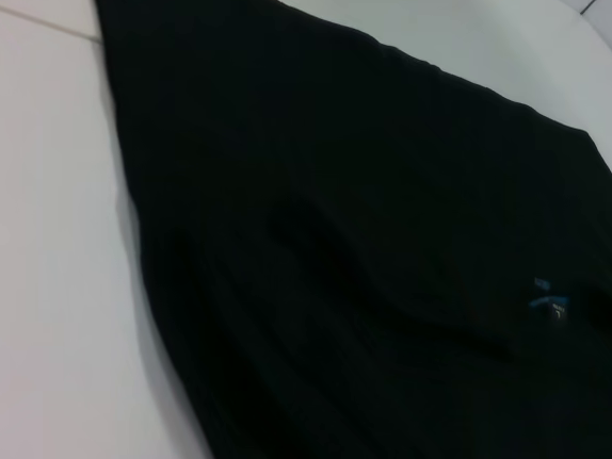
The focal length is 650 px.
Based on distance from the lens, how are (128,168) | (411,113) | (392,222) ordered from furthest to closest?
(411,113) → (392,222) → (128,168)

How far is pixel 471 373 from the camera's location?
0.302m

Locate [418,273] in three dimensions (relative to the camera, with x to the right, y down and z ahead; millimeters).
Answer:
(57, 22, 329)

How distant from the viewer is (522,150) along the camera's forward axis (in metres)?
0.525

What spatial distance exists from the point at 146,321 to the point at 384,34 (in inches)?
14.70

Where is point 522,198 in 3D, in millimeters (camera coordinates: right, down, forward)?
(155, -22, 466)

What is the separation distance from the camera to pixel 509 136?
0.529 metres

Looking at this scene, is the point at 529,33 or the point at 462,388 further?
the point at 529,33

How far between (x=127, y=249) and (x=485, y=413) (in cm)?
17.0

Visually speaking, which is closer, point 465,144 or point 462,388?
point 462,388

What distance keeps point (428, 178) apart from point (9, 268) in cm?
26.4

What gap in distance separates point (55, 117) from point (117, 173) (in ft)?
0.109

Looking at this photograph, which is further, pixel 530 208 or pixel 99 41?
pixel 530 208

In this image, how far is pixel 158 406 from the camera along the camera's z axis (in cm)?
20.8

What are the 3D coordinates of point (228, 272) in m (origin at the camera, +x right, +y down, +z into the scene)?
(-0.030, 0.017, 0.254)

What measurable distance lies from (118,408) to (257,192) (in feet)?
0.414

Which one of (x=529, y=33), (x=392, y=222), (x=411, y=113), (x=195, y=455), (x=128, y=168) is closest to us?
(x=195, y=455)

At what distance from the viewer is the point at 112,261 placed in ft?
0.773

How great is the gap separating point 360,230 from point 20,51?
0.172 meters

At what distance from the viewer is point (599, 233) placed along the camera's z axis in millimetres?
500

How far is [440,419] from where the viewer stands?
0.271 m

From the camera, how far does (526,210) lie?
0.456 meters

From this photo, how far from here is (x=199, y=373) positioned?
0.222 m
